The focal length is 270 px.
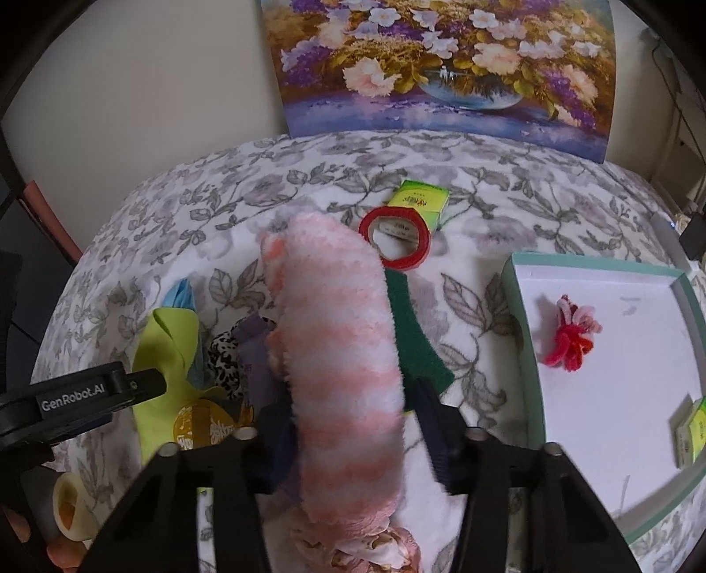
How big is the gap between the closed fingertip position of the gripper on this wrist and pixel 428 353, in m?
0.045

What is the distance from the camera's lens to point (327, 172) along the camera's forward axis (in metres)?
0.317

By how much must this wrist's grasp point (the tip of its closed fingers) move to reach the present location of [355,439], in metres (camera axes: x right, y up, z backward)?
(-0.002, -0.009, 0.042)

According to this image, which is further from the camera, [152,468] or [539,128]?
[539,128]

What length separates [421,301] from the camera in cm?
20.1

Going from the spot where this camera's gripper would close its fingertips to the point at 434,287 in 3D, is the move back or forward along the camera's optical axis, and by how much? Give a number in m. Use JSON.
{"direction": "forward", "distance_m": 0.077}

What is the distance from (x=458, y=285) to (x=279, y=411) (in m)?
0.166

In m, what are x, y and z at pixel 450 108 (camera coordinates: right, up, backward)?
(0.146, 0.320, -0.323)

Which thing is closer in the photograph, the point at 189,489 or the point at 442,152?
the point at 189,489

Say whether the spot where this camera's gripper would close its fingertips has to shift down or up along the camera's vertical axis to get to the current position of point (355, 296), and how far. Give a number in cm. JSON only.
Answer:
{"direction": "up", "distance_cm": 4.2}

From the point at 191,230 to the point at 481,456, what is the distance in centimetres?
38.1

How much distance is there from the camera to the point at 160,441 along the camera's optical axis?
0.498 feet

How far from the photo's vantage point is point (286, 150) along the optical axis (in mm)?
373

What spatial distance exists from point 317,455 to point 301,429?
0.43 inches

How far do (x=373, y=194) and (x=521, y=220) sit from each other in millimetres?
162

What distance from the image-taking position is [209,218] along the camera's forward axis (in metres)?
0.307

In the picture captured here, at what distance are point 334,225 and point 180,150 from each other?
2.012 feet

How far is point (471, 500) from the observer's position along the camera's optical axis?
50 mm

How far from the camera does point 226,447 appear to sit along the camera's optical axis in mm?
69

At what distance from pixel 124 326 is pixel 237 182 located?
25.9 centimetres

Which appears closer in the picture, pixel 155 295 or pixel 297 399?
pixel 297 399

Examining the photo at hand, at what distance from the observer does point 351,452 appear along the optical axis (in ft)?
0.282

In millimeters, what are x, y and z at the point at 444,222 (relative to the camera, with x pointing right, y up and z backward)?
(83, 85, -241)

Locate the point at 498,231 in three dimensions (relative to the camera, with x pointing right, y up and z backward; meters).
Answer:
(0.135, 0.077, -0.228)

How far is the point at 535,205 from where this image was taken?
244mm

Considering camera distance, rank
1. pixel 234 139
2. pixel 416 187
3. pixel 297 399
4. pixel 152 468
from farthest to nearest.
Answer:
pixel 234 139, pixel 416 187, pixel 297 399, pixel 152 468

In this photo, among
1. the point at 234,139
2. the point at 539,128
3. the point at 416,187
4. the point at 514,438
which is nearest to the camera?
the point at 514,438
